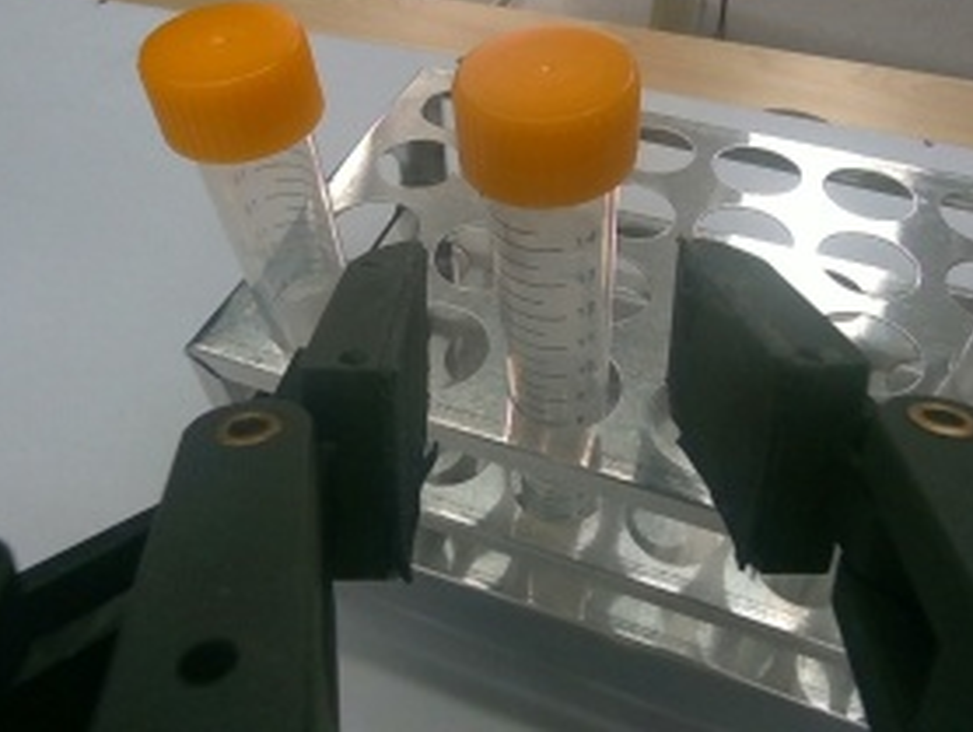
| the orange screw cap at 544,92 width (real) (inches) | 0.8 |
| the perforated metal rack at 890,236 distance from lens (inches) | 5.9 |
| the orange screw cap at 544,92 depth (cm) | 7.9 |
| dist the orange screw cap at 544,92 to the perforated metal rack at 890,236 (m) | 0.102 |
